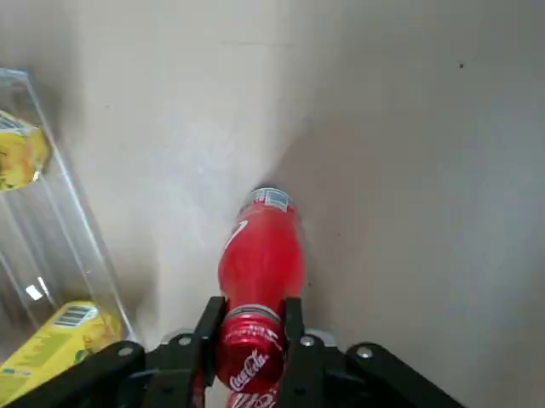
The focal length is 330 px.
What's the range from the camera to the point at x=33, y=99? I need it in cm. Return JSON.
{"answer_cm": 29.4}
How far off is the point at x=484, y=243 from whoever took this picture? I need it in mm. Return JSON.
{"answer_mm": 301}
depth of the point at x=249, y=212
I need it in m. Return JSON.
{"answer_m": 0.236}
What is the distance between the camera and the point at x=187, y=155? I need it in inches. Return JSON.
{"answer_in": 11.8}
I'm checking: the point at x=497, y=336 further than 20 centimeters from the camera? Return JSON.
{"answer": true}
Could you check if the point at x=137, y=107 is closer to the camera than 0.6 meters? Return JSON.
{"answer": true}
